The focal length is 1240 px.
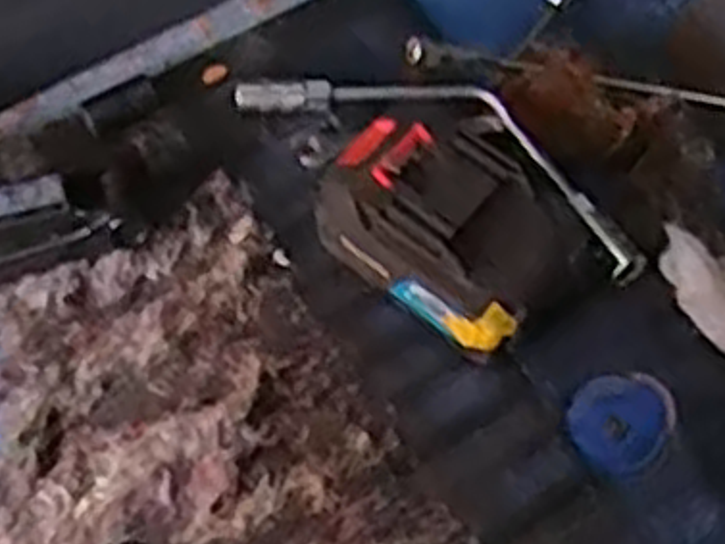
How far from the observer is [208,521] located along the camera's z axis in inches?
21.82

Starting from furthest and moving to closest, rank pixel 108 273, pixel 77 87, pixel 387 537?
pixel 77 87, pixel 108 273, pixel 387 537

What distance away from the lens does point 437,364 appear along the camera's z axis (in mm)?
592

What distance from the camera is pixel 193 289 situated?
610 mm

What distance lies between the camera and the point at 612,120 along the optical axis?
2.070ft

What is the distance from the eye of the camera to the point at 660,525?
1.825 feet

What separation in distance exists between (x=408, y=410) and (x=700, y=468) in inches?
5.46

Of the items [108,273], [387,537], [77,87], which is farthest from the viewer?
[77,87]

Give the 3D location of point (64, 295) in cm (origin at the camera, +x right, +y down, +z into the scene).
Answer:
(-14.3, 1.1, 60.6)

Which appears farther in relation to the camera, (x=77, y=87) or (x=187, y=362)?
(x=77, y=87)

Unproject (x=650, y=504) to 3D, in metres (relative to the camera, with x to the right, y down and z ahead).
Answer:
(0.132, 0.107, 0.562)

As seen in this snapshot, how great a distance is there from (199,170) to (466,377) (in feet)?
0.570

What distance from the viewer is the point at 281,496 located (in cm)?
55.8

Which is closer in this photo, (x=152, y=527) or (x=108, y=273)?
(x=152, y=527)

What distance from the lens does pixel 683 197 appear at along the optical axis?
63.1 centimetres

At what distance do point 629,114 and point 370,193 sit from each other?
16.9cm

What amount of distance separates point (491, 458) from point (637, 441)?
7.0 centimetres

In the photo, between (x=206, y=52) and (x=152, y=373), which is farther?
(x=206, y=52)

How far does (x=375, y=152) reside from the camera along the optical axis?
564 millimetres

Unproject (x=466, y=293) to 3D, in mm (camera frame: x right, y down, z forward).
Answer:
(46, 9, 552)

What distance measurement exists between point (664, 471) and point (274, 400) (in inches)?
7.25

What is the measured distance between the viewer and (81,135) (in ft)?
2.183

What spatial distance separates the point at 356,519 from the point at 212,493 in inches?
2.59
